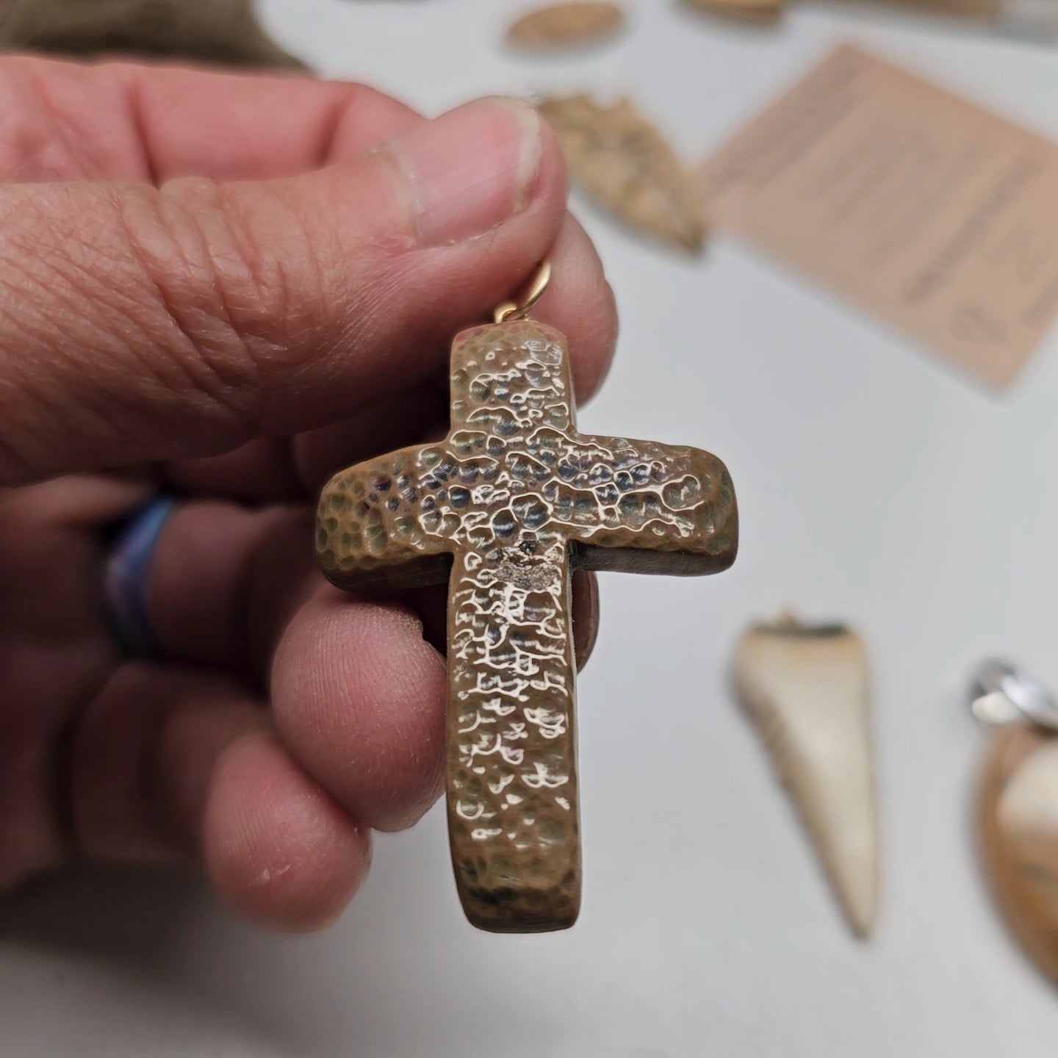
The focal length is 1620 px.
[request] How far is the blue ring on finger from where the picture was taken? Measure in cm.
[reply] 20.5
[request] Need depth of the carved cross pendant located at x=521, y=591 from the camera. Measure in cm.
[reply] 14.3
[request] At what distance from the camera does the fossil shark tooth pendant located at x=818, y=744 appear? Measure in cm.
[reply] 19.6
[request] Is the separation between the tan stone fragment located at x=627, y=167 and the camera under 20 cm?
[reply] no
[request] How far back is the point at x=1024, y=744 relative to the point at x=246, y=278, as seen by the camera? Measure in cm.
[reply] 4.0
